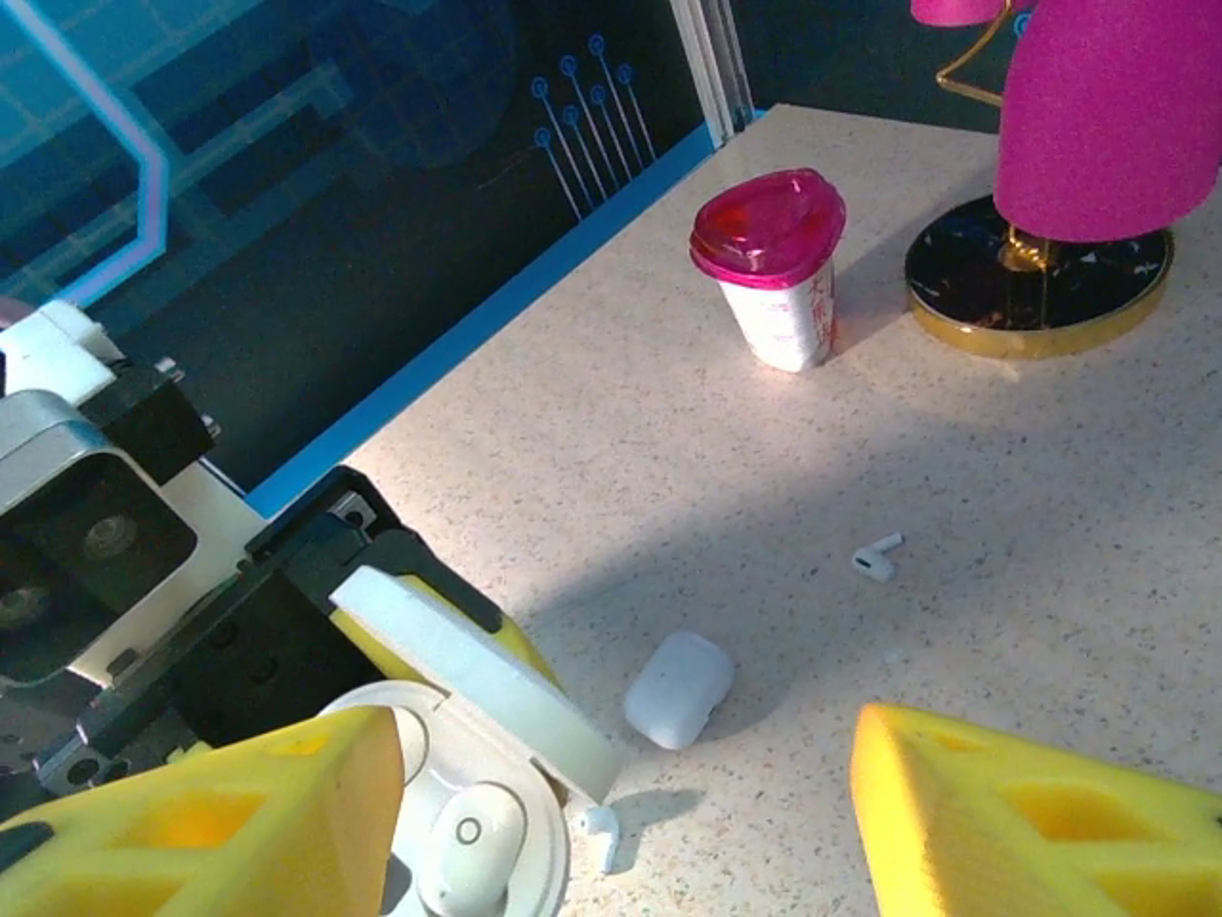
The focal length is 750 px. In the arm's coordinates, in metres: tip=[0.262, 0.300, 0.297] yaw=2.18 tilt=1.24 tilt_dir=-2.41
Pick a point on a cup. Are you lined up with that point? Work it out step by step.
Cup: pixel (783, 318)
Spot straight below the gripper: below the picture
Error right in the picture ≈ 0.036 m
Error up in the picture ≈ 0.357 m
Picture right, in the arm's axes = (cos(yaw), sin(yaw)) = (cos(2.18), sin(2.18)) = (-0.572, 0.820)
Picture up, in the arm's axes = (-sin(yaw), cos(yaw)) = (-0.820, -0.572)
Move = error right × picture right + error up × picture up = 0.036 × (-0.572, 0.820) + 0.357 × (-0.820, -0.572) = (-0.313, -0.175) m
Goal = tip + move = (0.262, 0.300) + (-0.313, -0.175) = (-0.051, 0.125) m
Distance to move = √((-0.313)² + (-0.175)²) = 0.359 m
Lined up (within 0.02 m)? 0.359 ≥ 0.02, so no
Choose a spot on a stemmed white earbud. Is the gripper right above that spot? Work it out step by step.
Stemmed white earbud: pixel (877, 556)
Spot straight below the gripper: below the picture
Error right in the picture ≈ 0.051 m
Error up in the picture ≈ 0.200 m
Picture right, in the arm's axes = (cos(yaw), sin(yaw)) = (cos(2.18), sin(2.18)) = (-0.572, 0.820)
Picture up, in the arm's axes = (-sin(yaw), cos(yaw)) = (-0.820, -0.572)
Move = error right × picture right + error up × picture up = 0.051 × (-0.572, 0.820) + 0.200 × (-0.820, -0.572) = (-0.193, -0.073) m
Goal = tip + move = (0.262, 0.300) + (-0.193, -0.073) = (0.069, 0.227) m
Distance to move = √((-0.193)² + (-0.073)²) = 0.206 m
Lined up (within 0.02 m)? 0.206 ≥ 0.02, so no
